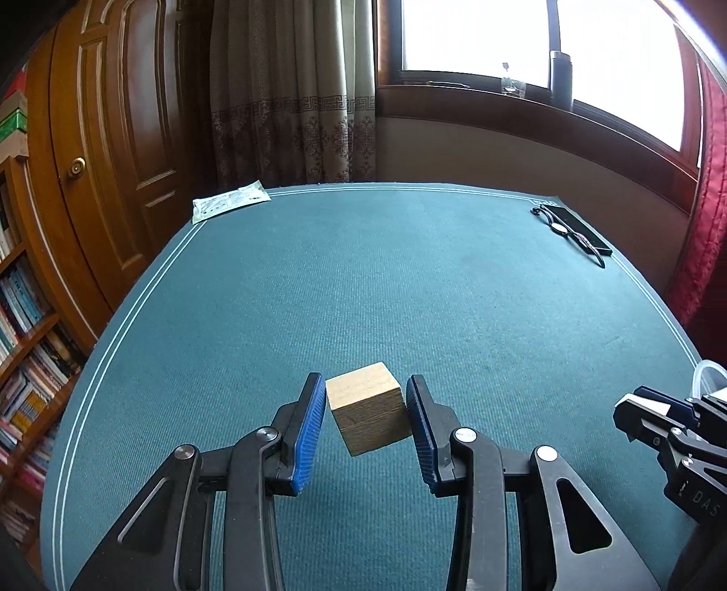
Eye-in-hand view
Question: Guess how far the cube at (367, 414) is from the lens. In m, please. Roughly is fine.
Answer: Approx. 0.10 m

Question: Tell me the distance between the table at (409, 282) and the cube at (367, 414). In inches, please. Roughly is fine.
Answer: Approx. 7 in

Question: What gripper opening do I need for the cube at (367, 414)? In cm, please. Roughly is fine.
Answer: Approx. 3 cm

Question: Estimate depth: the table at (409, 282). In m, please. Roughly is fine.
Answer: Approx. 0.27 m

